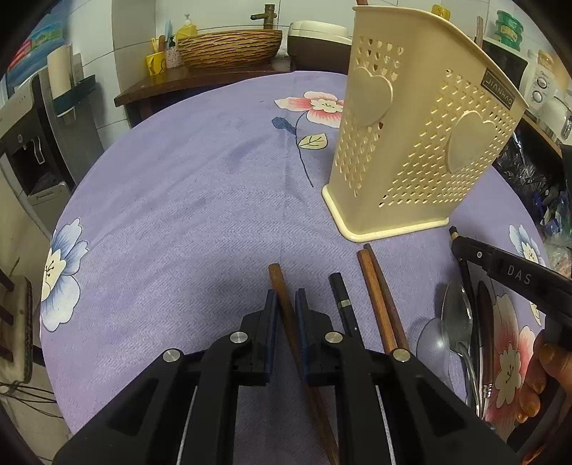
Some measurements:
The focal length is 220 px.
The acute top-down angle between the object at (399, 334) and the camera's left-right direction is 80°.
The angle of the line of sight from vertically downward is 37°.
